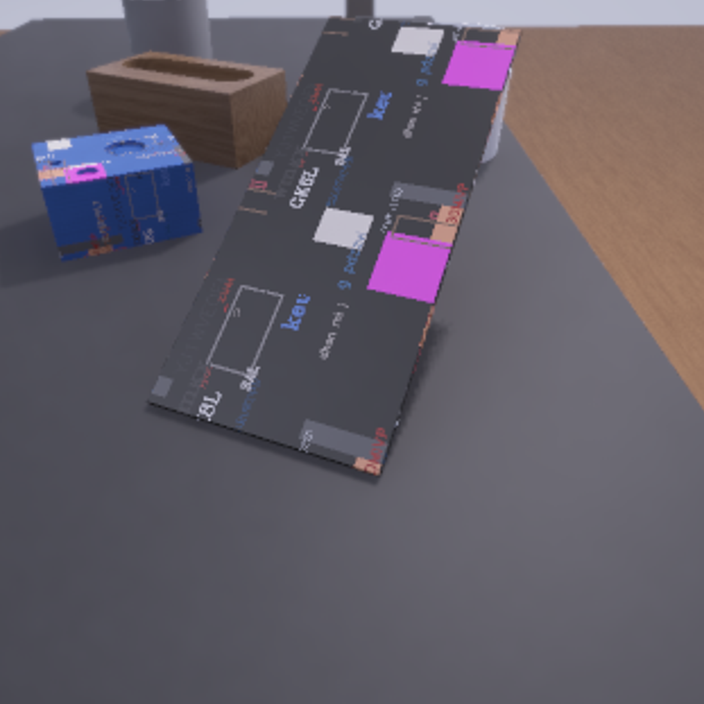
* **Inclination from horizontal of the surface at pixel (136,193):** 90 degrees
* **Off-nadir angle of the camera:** 52 degrees
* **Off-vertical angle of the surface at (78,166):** 87 degrees
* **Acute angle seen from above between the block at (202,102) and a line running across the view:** 27 degrees
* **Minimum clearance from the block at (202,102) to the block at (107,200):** 5 centimetres
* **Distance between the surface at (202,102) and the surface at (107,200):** 15 centimetres
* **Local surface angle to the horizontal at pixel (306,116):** 32 degrees
